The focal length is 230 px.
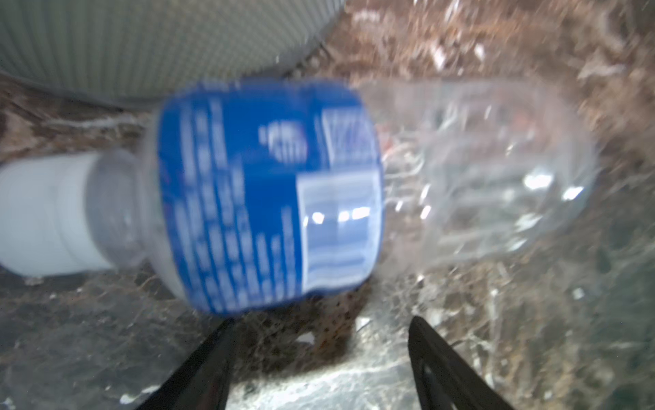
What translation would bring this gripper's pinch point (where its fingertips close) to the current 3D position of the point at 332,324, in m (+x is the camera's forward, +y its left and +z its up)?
(0.019, -0.006, -0.007)

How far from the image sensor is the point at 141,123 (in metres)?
0.099

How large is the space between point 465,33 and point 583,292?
0.172m

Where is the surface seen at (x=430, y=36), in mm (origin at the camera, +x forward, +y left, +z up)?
(134, -64, 87)

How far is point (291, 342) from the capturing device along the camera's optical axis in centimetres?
10.8

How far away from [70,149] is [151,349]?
83 mm

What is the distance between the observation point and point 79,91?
82 mm

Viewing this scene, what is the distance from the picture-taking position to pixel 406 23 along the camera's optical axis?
13.1 centimetres

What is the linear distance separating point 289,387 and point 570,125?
22.3 centimetres

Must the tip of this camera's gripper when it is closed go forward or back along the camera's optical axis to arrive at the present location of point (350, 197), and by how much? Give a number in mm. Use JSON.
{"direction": "back", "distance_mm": 41}

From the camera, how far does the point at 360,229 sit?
55 millimetres

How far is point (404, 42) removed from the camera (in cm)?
13.0

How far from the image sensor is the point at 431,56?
0.134 meters

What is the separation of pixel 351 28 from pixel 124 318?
16.6 cm

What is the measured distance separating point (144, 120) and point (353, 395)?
0.504 feet

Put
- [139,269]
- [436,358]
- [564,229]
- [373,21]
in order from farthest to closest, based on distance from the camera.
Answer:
[564,229], [373,21], [139,269], [436,358]

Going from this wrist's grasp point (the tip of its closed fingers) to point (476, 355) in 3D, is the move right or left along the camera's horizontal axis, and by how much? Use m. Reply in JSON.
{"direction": "right", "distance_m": 0.088}

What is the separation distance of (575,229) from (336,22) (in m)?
0.193

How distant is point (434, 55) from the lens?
0.134 m

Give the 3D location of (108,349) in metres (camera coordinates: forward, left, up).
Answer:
(0.092, 0.085, -0.057)

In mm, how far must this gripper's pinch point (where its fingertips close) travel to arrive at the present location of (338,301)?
22

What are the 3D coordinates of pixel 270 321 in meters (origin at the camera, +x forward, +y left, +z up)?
(0.106, 0.024, -0.054)

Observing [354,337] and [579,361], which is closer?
[354,337]

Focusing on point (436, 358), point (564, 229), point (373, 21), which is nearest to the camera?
point (436, 358)

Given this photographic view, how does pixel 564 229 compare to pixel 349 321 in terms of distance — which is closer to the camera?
pixel 349 321

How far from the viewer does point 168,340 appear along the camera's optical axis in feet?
0.319

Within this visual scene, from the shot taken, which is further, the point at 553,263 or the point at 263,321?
the point at 553,263
